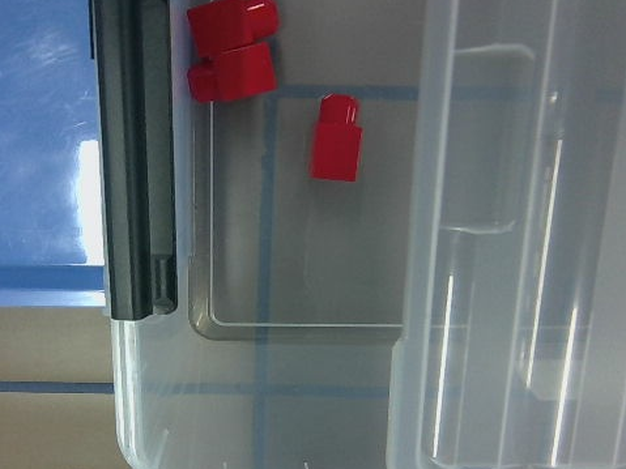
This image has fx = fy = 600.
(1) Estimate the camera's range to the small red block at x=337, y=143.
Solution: 41 centimetres
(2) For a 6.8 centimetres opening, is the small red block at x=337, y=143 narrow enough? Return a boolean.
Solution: true
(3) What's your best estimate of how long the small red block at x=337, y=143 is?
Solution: 6 centimetres
